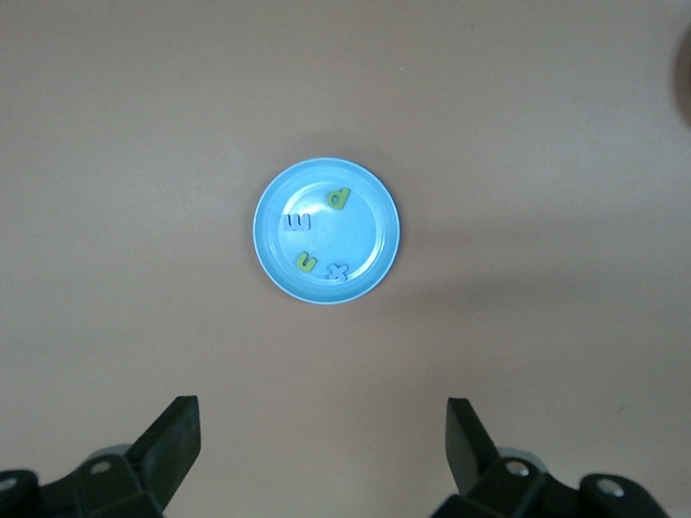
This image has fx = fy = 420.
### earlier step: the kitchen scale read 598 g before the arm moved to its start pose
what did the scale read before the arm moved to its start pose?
the scale read 598 g.

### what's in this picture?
a round blue plate with four small letters on it sits on a plain beige-grey surface, with two black gripper fingers at the bottom edge.

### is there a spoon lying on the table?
no, there's no spoon

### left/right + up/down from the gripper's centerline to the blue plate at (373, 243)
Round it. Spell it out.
Right by four centimetres and up by five centimetres.

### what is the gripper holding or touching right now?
the gripper isn't holding or touching anything.

